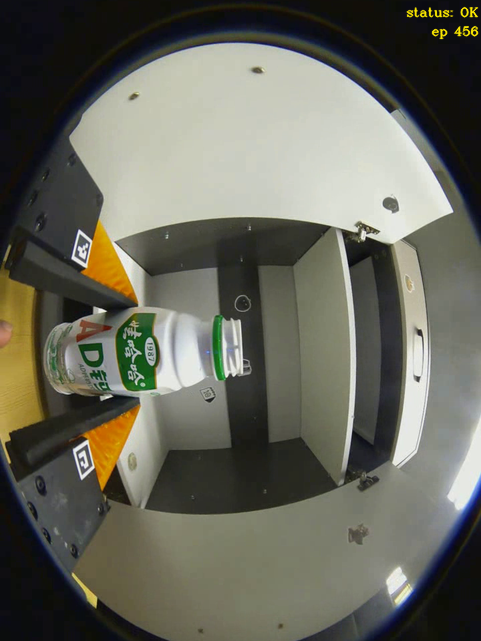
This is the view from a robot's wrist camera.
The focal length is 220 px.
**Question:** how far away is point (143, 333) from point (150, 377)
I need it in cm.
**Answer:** 2.7

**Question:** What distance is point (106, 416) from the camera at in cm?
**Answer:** 9.1

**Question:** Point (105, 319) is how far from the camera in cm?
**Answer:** 12.1

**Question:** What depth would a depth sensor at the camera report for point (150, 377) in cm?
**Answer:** 11.4

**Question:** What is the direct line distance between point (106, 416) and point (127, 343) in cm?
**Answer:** 4.7

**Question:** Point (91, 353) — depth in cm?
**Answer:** 10.7

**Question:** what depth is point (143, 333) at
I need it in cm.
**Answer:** 11.6

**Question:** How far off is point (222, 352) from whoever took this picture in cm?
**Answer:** 12.0

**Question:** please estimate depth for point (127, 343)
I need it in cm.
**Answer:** 11.2

